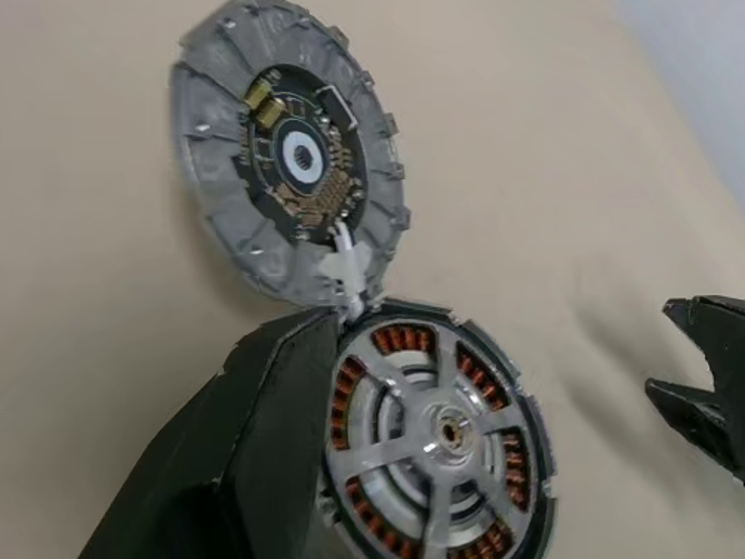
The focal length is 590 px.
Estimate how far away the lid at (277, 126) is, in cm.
15.1
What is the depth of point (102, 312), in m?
0.145
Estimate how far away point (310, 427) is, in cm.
8.9
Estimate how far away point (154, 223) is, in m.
0.168
